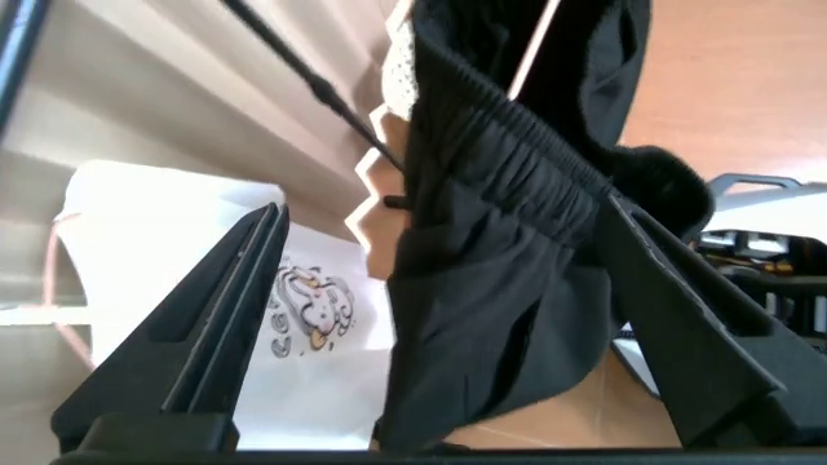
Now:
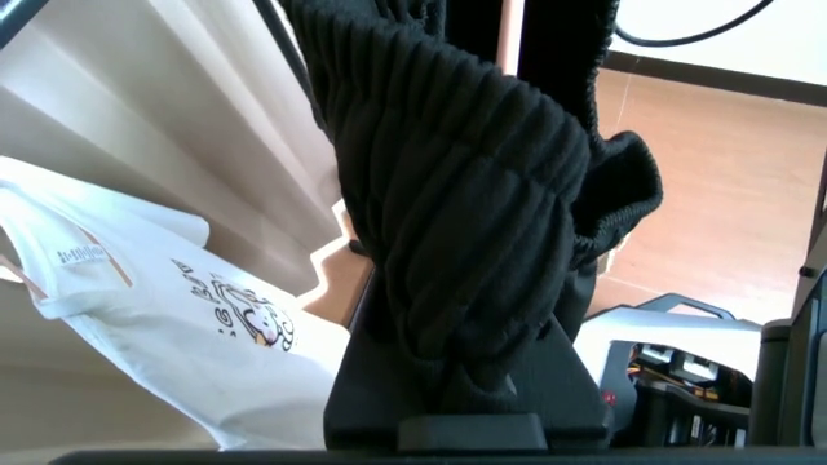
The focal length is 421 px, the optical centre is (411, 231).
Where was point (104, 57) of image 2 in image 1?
[96, 91]
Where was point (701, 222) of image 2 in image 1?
[748, 86]
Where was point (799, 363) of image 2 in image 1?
out of view
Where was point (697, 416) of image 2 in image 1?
[770, 293]
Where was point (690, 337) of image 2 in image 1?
[753, 215]
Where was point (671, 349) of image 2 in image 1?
[733, 231]
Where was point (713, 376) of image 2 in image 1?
[783, 248]
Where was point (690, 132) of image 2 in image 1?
out of view
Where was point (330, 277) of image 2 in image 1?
[369, 236]
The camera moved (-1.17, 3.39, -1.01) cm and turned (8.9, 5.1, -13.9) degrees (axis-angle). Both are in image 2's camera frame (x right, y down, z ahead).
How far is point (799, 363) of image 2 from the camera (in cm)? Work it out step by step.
Match in image 1: out of view, so can't triangulate
Estimated depth: about 37.5 cm
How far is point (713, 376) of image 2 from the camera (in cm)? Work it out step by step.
Match in image 1: (783, 248)
Lens distortion: small
Corrected for the turn = (783, 248) rotated by (-8.9, -5.1, 13.9) degrees = (710, 392)
Disparity in y = 392 - 376 = 16 px
Pixels from centre = 392 - 231 = 161 px
Depth = (focal length * move down - pixels from centre * move ahead) / disparity = (421 * 3.39 - 161 * (-1.01)) / 16 = (1427.19 - (-162.61)) / 16 = 1589.8 / 16 = 99.4 cm
